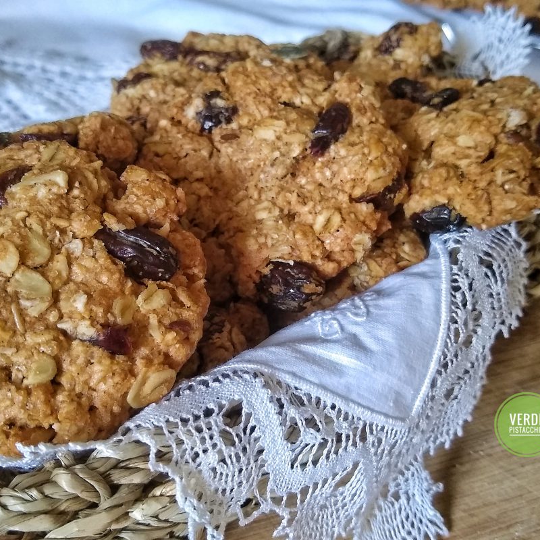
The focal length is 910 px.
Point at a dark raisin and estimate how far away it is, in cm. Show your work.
Position in the image: (141, 252)
Edges: (96, 232), (177, 268)
Apparent span = √((177 - 96)² + (268 - 232)²) = 89 px
Actual span ≈ 1.7 cm
Depth = focal length · actual span / apparent span = 910 · 1.7 / 89 = 17.4 cm
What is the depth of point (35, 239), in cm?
17.5
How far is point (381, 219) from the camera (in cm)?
19.8
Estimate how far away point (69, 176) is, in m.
0.180
